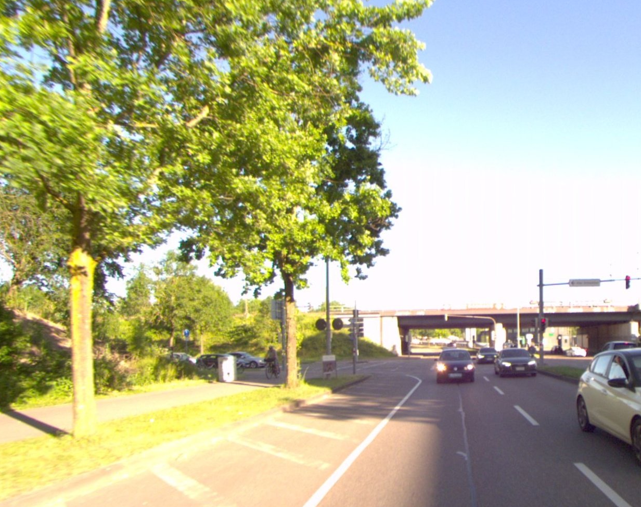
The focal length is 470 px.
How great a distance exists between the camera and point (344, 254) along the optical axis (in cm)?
1775

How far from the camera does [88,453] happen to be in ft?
27.0

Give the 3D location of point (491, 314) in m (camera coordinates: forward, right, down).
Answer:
(68.46, 26.06, 8.59)

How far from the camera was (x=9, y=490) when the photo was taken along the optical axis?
662 cm

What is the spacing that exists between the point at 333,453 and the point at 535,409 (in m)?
5.98

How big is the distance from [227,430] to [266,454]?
2.40 metres

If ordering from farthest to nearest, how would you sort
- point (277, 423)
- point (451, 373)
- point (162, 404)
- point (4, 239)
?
point (4, 239), point (451, 373), point (162, 404), point (277, 423)

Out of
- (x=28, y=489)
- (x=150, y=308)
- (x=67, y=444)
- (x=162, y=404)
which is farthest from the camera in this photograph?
(x=150, y=308)

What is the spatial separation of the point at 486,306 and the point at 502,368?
159 ft

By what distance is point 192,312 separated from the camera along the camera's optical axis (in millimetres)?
40428

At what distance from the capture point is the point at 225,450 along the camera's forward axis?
8675 mm

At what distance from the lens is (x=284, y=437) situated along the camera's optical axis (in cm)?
945

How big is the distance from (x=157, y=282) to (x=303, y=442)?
35007mm

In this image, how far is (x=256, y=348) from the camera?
70068mm

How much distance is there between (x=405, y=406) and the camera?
42.2 ft

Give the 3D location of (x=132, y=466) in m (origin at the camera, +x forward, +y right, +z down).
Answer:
(7.43, -2.61, 3.10)

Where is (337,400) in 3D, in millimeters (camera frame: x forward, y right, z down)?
(15781, 623, 4831)

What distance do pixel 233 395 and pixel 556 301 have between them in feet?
194

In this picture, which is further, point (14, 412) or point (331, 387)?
point (331, 387)

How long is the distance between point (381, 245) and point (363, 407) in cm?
692

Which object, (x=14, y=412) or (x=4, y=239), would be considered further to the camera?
(x=4, y=239)

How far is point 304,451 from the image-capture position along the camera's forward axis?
7.95 metres

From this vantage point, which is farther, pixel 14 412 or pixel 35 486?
pixel 14 412
